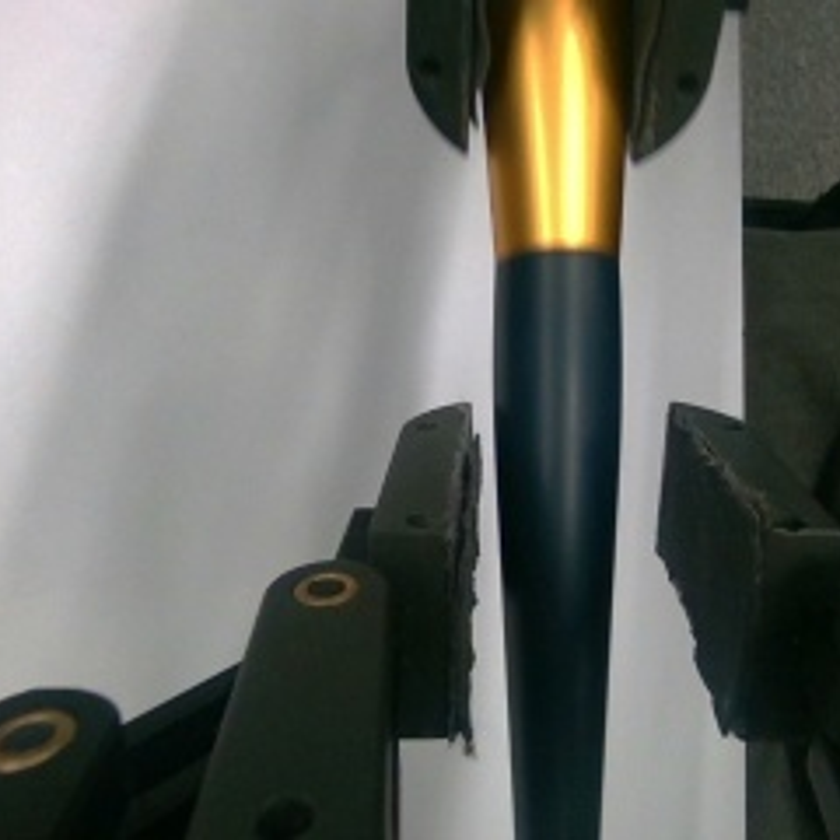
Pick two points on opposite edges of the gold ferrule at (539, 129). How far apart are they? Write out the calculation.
True span ≈ 1.6 cm
Opposite edges: (488, 129), (624, 129)
Span in pixels = 624 − 488 = 136 px
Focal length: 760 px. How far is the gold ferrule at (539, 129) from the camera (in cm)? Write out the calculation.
Depth = focal length × true span ÷ span in pixels = 760 × 1.6 ÷ 136 = 8.9 cm
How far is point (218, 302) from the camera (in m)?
0.20
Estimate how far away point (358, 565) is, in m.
0.07
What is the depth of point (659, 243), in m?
0.22
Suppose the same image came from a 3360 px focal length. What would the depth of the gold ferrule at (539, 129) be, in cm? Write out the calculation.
Depth = focal length × true span ÷ span in pixels = 3360 × 1.6 ÷ 136 = 39.5 cm
